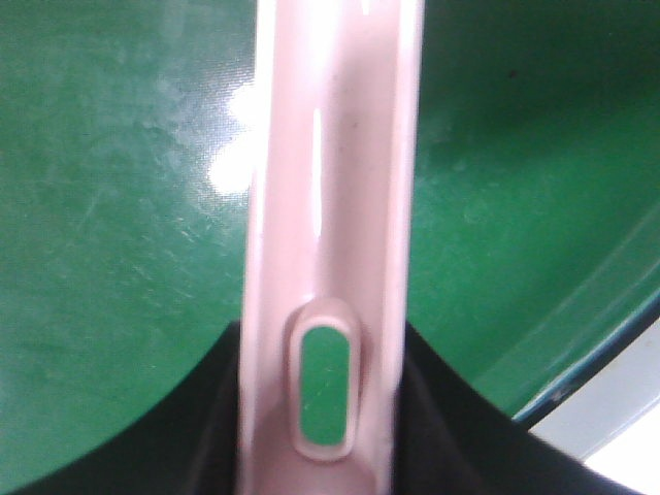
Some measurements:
In this picture, how far from the camera is the surface at <343, 362>? Report lengths in m. Format: JSON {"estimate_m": 0.220}
In this picture, how far from the camera is the surface at <460, 427>? Report lengths in m. Format: JSON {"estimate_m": 0.073}
In this picture, how far from the camera is the surface at <39, 467>? Report lengths in m. Format: JSON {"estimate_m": 0.330}
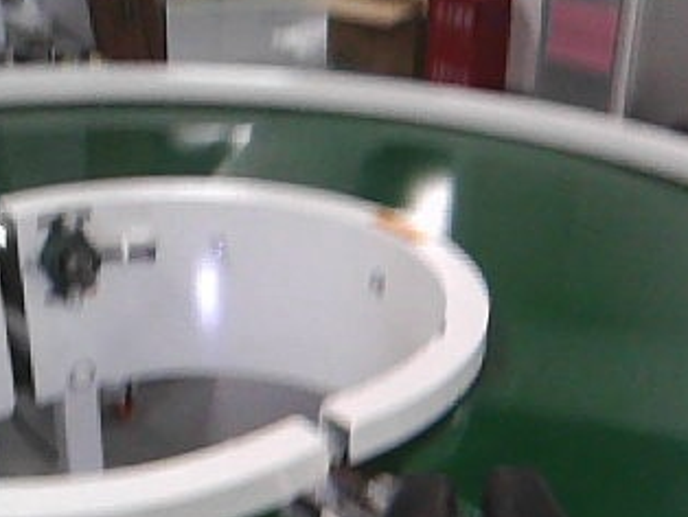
In this picture, how far from the camera is the surface at <612, 270>? Report lengths in m. Format: JSON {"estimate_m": 1.165}
In this picture, how far from the camera is the surface at <399, 281>? Report lengths in m. Format: JSON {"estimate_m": 1.106}
In this picture, how far from the camera is the surface at <507, 415>? Report lengths in m. Format: JSON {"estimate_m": 0.879}
